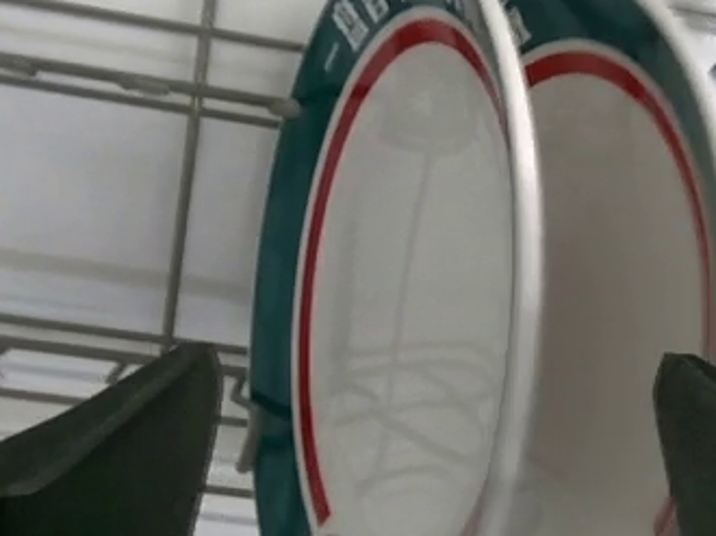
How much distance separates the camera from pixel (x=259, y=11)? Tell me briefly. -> Estimated at 34.2cm.
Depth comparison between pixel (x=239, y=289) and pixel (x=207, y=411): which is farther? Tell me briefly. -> Pixel (x=239, y=289).
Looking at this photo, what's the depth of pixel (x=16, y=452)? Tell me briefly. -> 10.1cm, roughly.
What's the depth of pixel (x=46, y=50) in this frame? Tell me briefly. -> Somewhere near 34.5cm.
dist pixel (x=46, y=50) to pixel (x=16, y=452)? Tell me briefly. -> About 27.8cm, straight-line.
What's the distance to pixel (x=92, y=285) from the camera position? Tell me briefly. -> I'd say 36.0cm.
